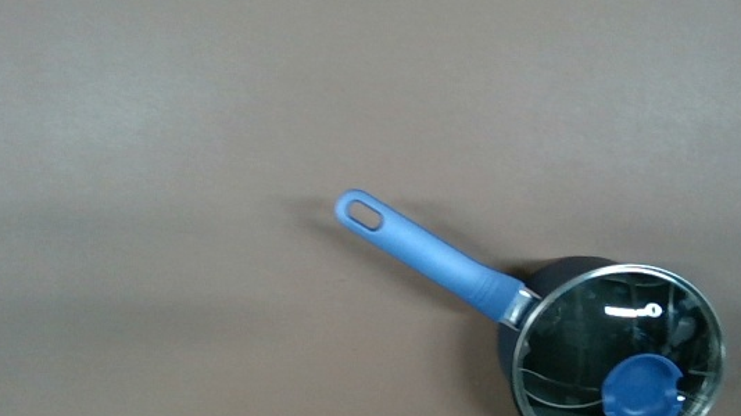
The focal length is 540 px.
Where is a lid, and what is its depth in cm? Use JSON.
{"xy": [619, 352], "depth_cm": 41.3}
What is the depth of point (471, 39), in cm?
46.5
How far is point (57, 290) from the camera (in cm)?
48.8
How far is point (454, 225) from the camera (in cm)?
49.4
